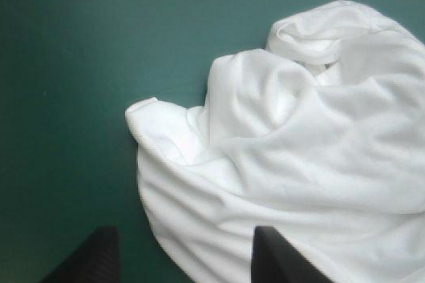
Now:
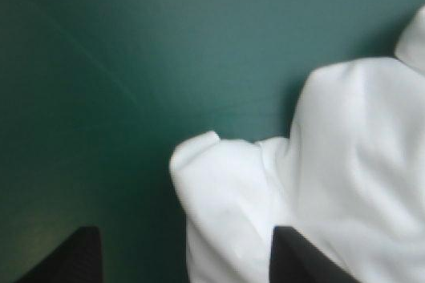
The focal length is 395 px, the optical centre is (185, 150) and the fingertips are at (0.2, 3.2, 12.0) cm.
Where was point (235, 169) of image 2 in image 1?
[168, 117]
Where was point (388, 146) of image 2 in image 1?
[252, 89]
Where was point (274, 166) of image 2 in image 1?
[195, 122]
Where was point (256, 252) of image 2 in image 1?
[180, 161]
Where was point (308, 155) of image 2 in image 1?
[214, 110]
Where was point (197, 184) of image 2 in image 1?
[142, 121]
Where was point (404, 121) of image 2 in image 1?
[260, 75]
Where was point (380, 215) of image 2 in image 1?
[248, 127]
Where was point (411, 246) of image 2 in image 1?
[264, 138]
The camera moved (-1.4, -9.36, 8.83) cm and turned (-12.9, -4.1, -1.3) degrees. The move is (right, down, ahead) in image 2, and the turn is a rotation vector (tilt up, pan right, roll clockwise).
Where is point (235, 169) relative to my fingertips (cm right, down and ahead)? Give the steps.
Match in image 1: (168, 117)
Lens distortion: small
With the camera's turn undone = (168, 117) rotated by (12.9, 4.1, 1.3) degrees = (198, 24)
Parallax in y = 24 − 169 = -145 px
Pixels from centre = 24 − 150 = -126 px
Depth = (focal length × move down − pixels from centre × move ahead) / parallax = (395 × (-9.36) − (-126) × 8.83) / (-145) = (-3697.2 − (-1112.58)) / (-145) = -2584.62 / (-145) = 17.8 cm
Right of the camera = (x − centre x) × depth / focal length = (235 − 185) × 17.8 / 395 = 2.3 cm
Down from the camera = (y − centre y) × depth / focal length = (169 − 150) × 17.8 / 395 = 0.9 cm
From the fingertips = (right, down, depth) − fingertips = (2.3, 0.9, 17.8) − (0.2, 3.2, 12.0) = (2.1, -2.3, 5.8) cm
Between the fingers? no
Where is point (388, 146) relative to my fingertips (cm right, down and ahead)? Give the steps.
Match in image 1: (252, 89)
Lens distortion: small
With the camera's turn undone = (252, 89) rotated by (12.9, 4.1, 1.3) degrees = (289, -7)
Parallax in y = -7 − 146 = -153 px
Pixels from centre = -7 − 150 = -157 px
Depth = (focal length × move down − pixels from centre × move ahead) / parallax = (395 × (-9.36) − (-157) × 8.83) / (-153) = (-3697.2 − (-1386.31)) / (-153) = -2310.89 / (-153) = 15.1 cm
Right of the camera = (x − centre x) × depth / focal length = (388 − 185) × 15.1 / 395 = 7.8 cm
Down from the camera = (y − centre y) × depth / focal length = (146 − 150) × 15.1 / 395 = -0.2 cm
From the fingertips = (right, down, depth) − fingertips = (7.8, -0.2, 15.1) − (0.2, 3.2, 12.0) = (7.6, -3.4, 3.1) cm
Between the fingers? no
